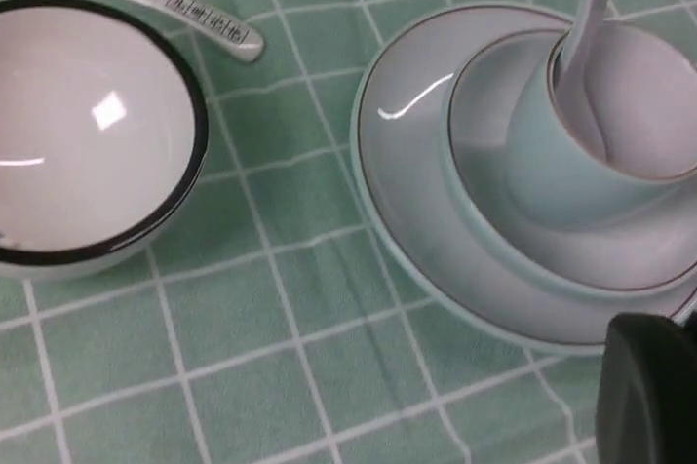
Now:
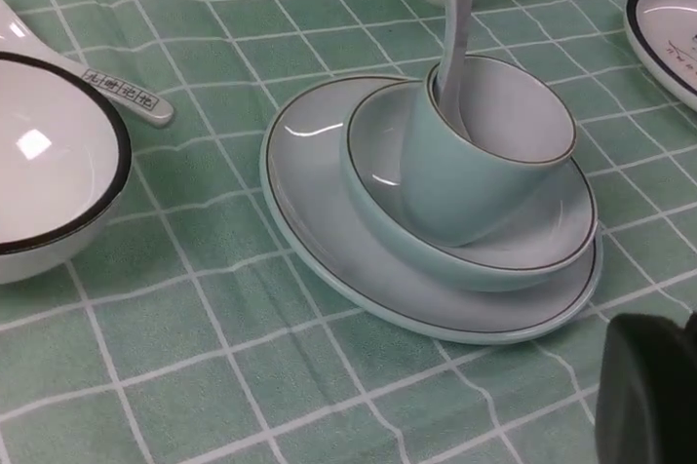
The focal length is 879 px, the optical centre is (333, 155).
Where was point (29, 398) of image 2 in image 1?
[97, 388]
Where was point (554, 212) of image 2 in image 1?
[677, 201]
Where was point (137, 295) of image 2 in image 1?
[211, 273]
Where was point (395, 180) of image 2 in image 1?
[500, 142]
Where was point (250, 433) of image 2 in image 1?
[312, 438]
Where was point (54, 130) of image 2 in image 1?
[129, 97]
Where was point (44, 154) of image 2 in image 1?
[118, 125]
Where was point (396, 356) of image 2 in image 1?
[475, 355]
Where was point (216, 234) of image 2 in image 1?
[299, 200]
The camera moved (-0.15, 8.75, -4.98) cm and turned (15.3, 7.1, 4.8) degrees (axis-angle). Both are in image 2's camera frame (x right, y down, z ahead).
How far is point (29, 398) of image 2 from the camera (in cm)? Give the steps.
Same point in image 1: (97, 388)
Lens distortion: small
Corrected for the turn = (97, 388) rotated by (-15.3, -7.1, -4.8) degrees = (-28, 712)
Disparity in y = 712 - 398 = 314 px
Pixels from centre = 712 - 155 = 557 px
Depth = (focal length * move down - pixels from centre * move ahead) / disparity = (879 * 8.75 - 557 * (-4.98)) / 314 = (7691.25 - (-2773.86)) / 314 = 10465.11 / 314 = 33.3 cm
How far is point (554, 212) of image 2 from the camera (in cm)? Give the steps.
Same point in image 1: (677, 201)
Lens distortion: small
Corrected for the turn = (677, 201) rotated by (-15.3, -7.1, -4.8) degrees = (581, 413)
Disparity in y = 413 - 212 = 201 px
Pixels from centre = 413 - 155 = 258 px
Depth = (focal length * move down - pixels from centre * move ahead) / disparity = (879 * 8.75 - 258 * (-4.98)) / 201 = (7691.25 - (-1284.84)) / 201 = 8976.09 / 201 = 44.7 cm
